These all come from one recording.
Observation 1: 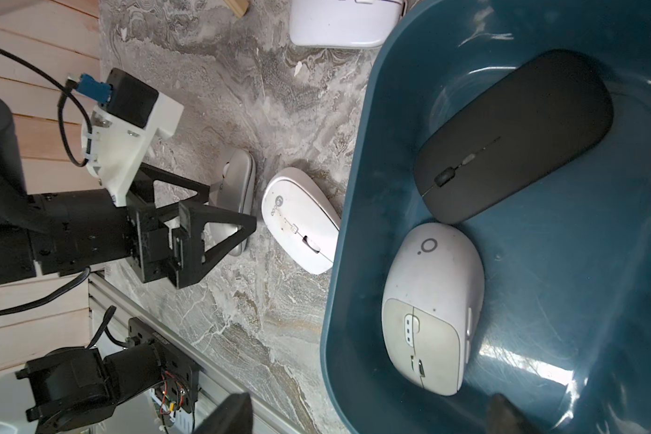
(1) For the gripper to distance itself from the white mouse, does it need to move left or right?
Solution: Left.
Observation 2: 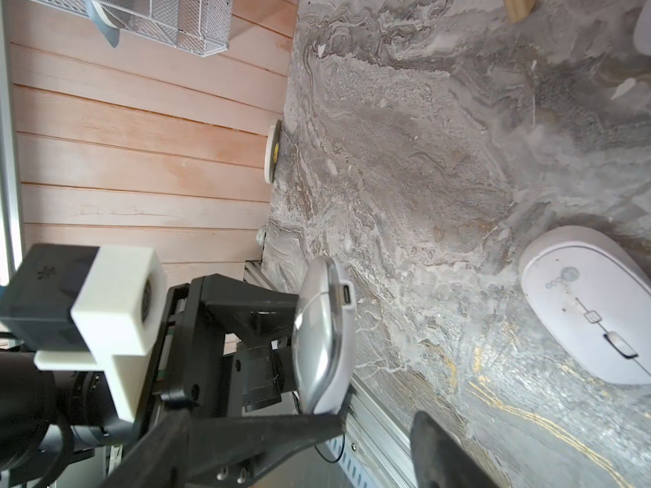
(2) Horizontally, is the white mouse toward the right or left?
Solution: Right.
